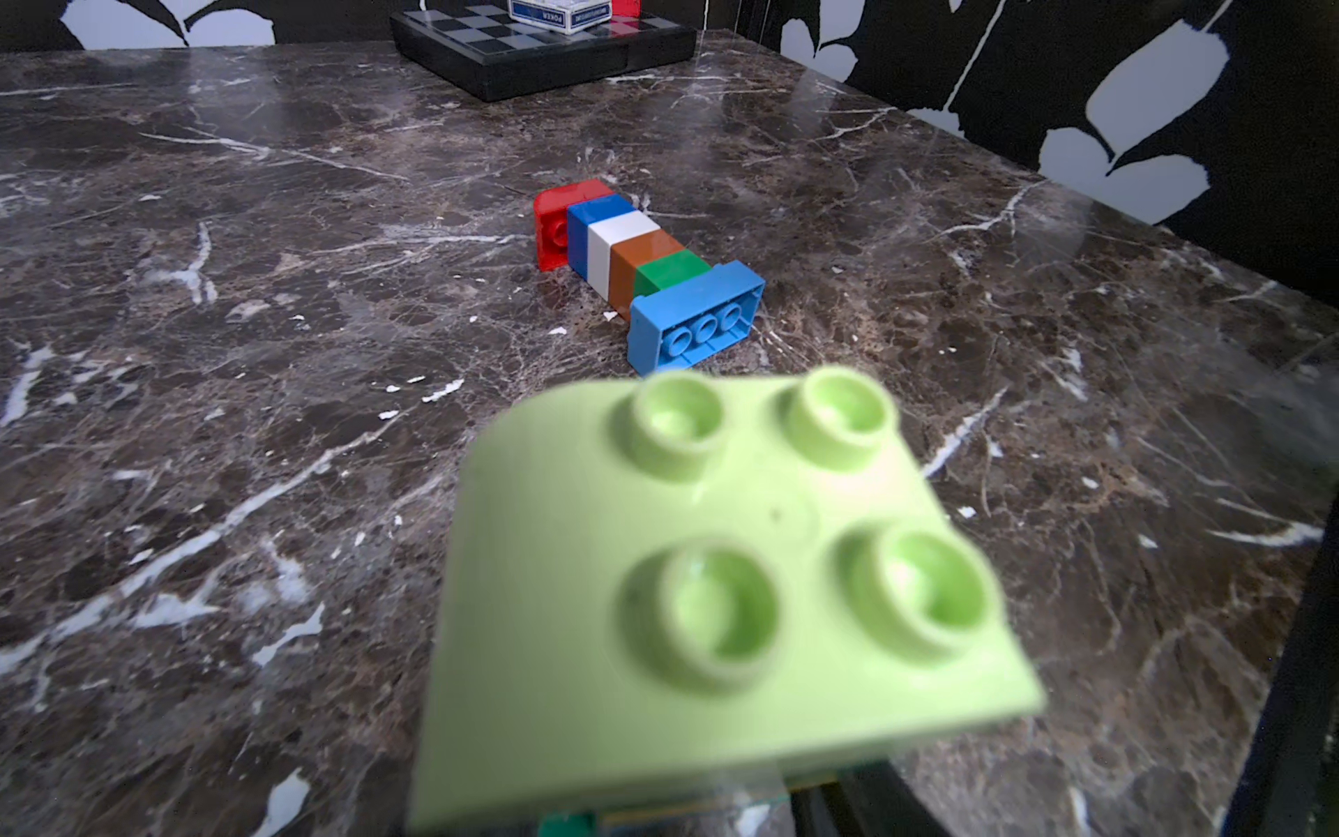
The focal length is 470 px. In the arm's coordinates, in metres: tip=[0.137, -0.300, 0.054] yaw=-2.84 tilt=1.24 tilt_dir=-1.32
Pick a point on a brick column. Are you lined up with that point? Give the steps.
Brick column: at (637, 252)
Spot straight below the gripper: (658, 671)
Gap right in the image ≈ -0.008 m
Gap up in the image ≈ 0.170 m
Image right, in the arm's axes = (cos(yaw), sin(yaw)) = (cos(-2.84), sin(-2.84)) = (-0.955, -0.297)
Image up, in the arm's axes = (-sin(yaw), cos(yaw)) = (0.297, -0.955)
Move = gap right × image right + gap up × image up = -0.008 × (-0.955, -0.297) + 0.170 × (0.297, -0.955) = (0.058, -0.160) m
Goal = tip + move = (0.137, -0.300) + (0.058, -0.160) = (0.195, -0.460) m
Length of the move = √(0.058² + (-0.160)²) = 0.170 m
Lined up (within 0.02 m)? 0.170 ≥ 0.02, so no
